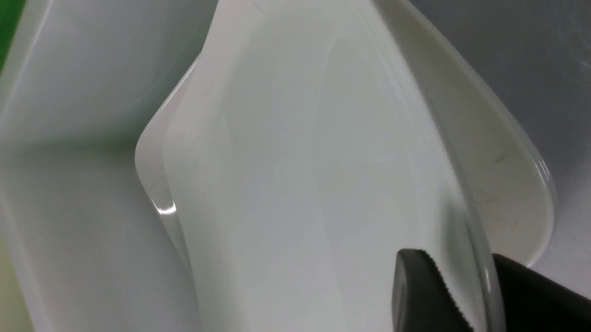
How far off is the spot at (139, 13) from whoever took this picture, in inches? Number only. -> 10.7
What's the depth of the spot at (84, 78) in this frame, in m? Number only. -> 0.287
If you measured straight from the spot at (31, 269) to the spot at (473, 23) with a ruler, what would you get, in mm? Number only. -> 307
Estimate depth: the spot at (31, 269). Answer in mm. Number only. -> 267
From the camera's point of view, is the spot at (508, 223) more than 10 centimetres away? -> Yep.
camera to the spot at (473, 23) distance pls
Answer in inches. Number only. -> 9.3
